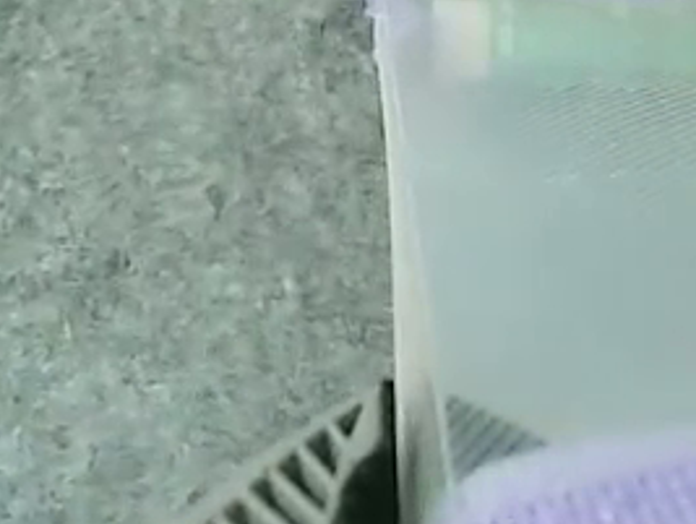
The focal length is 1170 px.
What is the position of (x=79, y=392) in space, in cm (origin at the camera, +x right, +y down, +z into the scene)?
(-6.1, 3.0, 28.1)

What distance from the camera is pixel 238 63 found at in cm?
28.3

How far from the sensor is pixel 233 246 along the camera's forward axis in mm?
282

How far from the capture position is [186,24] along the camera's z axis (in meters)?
0.28

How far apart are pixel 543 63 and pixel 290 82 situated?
0.203ft

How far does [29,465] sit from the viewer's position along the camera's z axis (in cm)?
28.1

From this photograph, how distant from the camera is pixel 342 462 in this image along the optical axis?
0.403 ft

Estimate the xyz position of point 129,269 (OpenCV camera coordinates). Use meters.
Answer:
(-0.050, 0.002, 0.282)

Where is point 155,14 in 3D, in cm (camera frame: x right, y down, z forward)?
(-4.5, -5.9, 28.4)

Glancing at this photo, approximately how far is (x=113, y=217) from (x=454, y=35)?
0.09 meters

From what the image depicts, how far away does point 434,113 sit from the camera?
254mm

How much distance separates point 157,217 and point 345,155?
1.81 inches

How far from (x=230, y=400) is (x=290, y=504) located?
16.6cm

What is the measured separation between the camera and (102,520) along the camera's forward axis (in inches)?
11.00

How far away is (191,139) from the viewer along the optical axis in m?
0.28

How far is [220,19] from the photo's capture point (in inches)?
11.17

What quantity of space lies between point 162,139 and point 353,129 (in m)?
0.04
